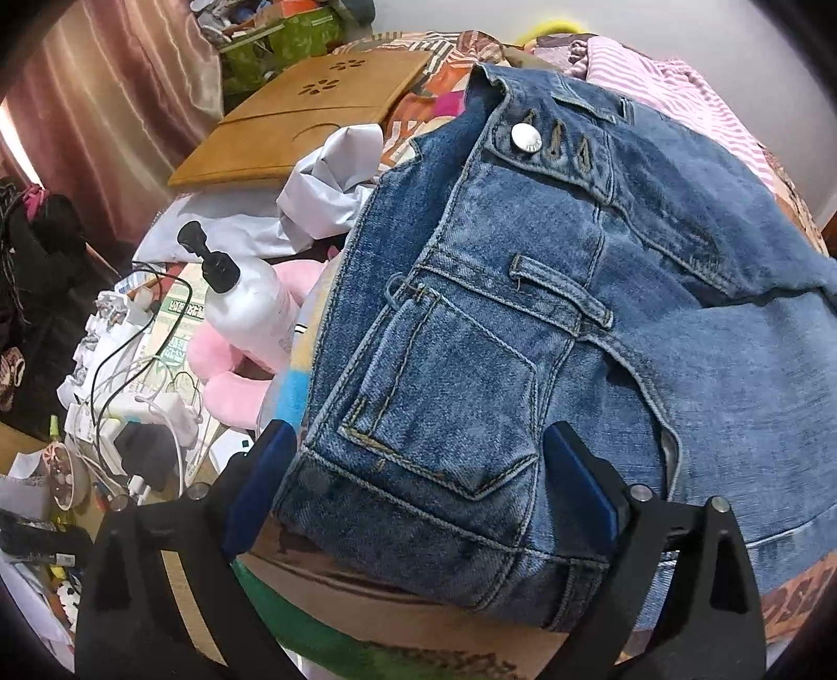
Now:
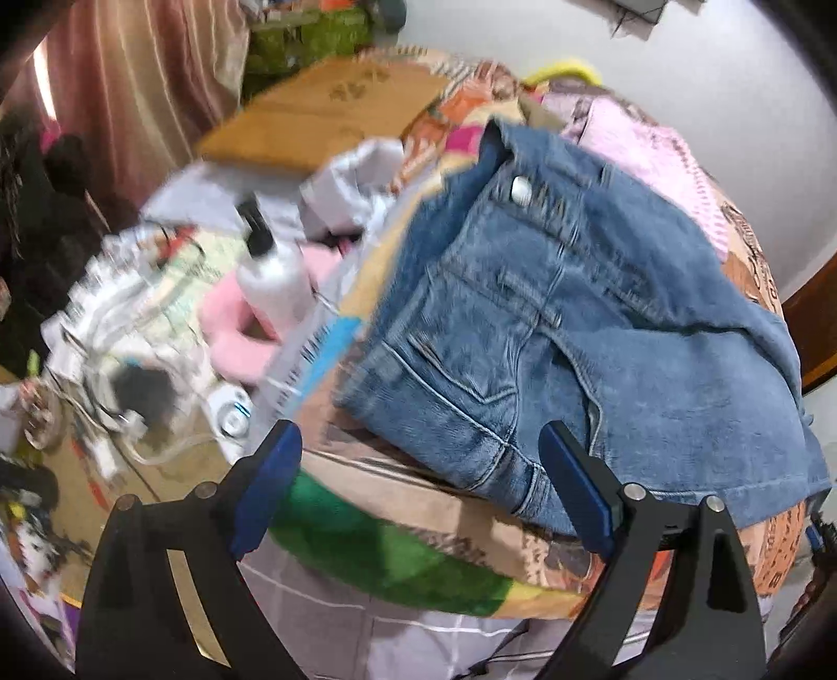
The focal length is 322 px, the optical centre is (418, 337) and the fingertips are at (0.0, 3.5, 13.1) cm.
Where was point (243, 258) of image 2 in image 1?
[209, 293]
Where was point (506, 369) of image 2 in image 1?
[523, 425]
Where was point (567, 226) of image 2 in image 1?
[600, 176]
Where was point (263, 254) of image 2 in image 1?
[234, 283]
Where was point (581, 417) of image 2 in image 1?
[653, 454]
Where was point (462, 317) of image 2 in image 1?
[448, 355]
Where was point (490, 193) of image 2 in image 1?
[482, 145]
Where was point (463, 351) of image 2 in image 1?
[445, 419]
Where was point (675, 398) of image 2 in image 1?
[764, 399]
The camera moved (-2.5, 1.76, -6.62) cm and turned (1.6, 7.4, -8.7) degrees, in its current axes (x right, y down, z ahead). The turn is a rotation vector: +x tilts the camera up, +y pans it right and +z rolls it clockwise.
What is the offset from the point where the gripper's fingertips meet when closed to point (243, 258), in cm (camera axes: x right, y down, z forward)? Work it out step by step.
In image 1: (209, 293)
Lens distortion: too large to triangulate
Estimated depth ≈ 26.0 cm
Right of the camera ≈ -16.2 cm
Down from the camera ≈ -7.3 cm
From the fingertips = (right, down, depth) - fingertips = (-16.2, -7.3, 26.0) - (0.0, 3.5, 13.1) = (-16.2, -10.8, 12.9) cm
Between the fingers? no
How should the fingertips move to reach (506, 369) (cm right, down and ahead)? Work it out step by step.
In image 1: (523, 425)
Lens distortion: small
Corrected for the turn = (523, 425) rotated by (-1.6, -7.4, 8.7) degrees = (465, 443)
Parallax in y = 443 - 369 = 74 px
Pixels from centre = 443 - 337 = 106 px
Depth = (focal length · move down - pixels from centre · move ahead) / parallax = (322 · 1.76 - 106 · (-6.62)) / 74 = (566.72 - (-701.72)) / 74 = 1268.44 / 74 = 17.1 cm
Right of the camera = (x - centre x) · depth / focal length = (506 - 418) · 17.1 / 322 = 4.7 cm
Down from the camera = (y - centre y) · depth / focal length = (369 - 337) · 17.1 / 322 = 1.7 cm
From the fingertips = (right, down, depth) - fingertips = (4.7, 1.7, 17.1) - (0.0, 3.5, 13.1) = (4.7, -1.8, 4.0) cm
Between the fingers? no
